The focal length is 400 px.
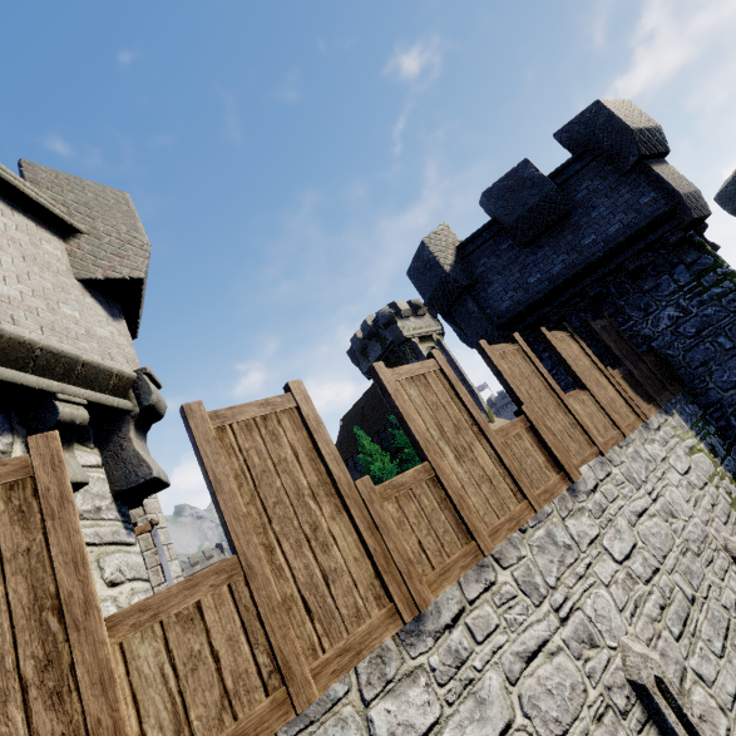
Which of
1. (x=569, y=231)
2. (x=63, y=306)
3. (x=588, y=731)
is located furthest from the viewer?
(x=569, y=231)

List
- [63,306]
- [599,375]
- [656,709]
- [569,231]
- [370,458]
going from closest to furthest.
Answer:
[656,709] → [63,306] → [599,375] → [569,231] → [370,458]

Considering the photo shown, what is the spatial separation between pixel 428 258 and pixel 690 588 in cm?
860

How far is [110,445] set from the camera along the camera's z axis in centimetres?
454

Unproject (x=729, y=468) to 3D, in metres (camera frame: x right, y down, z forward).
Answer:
(6.88, 1.91, 7.58)

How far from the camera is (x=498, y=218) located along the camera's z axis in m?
10.6

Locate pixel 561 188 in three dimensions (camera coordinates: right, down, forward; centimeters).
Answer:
(492, -456, 1013)

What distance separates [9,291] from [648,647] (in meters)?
7.22

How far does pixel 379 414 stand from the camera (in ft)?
137

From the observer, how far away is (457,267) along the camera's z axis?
10.7 metres

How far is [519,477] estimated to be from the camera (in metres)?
4.56

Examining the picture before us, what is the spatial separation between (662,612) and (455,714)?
3130mm

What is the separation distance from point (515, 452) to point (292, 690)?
342 cm

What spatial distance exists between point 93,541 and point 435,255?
9.46 metres

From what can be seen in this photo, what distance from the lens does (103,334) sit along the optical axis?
15.8ft

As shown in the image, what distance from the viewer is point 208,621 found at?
8.24ft

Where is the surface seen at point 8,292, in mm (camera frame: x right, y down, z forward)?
(-3370, -706, 3791)

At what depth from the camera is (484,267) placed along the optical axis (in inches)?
420

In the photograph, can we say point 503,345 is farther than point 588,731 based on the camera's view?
Yes

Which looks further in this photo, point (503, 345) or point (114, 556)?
point (503, 345)

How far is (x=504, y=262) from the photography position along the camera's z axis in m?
10.5

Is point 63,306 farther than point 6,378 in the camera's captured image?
Yes

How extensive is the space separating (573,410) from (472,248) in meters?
6.19
